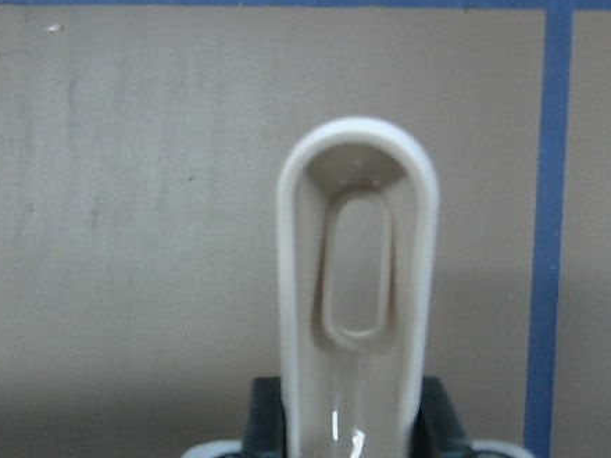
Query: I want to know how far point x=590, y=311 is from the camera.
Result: 24.0 cm
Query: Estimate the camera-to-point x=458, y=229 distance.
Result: 24.9 cm
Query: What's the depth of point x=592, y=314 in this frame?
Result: 24.0 cm
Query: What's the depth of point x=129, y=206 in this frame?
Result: 26.6 cm
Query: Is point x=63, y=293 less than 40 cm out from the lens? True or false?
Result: true
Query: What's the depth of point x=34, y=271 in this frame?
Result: 26.7 cm
